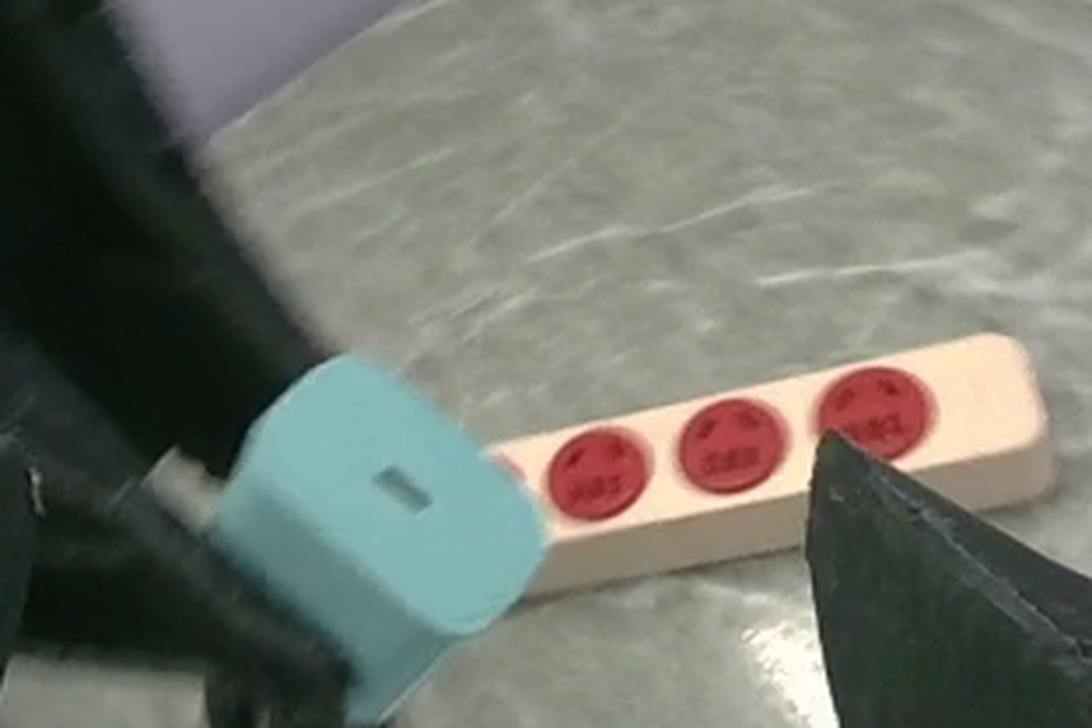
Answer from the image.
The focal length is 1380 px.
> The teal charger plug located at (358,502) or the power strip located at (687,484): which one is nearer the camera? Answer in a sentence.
In this photo, of the teal charger plug located at (358,502) and the power strip located at (687,484), the one closer to the camera is the teal charger plug.
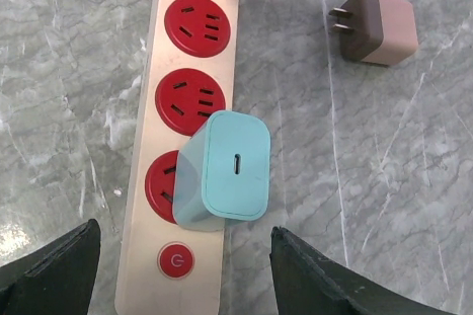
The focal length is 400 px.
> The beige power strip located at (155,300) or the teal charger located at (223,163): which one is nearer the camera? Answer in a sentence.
In this photo, of the beige power strip located at (155,300) and the teal charger located at (223,163), the one closer to the camera is the teal charger.
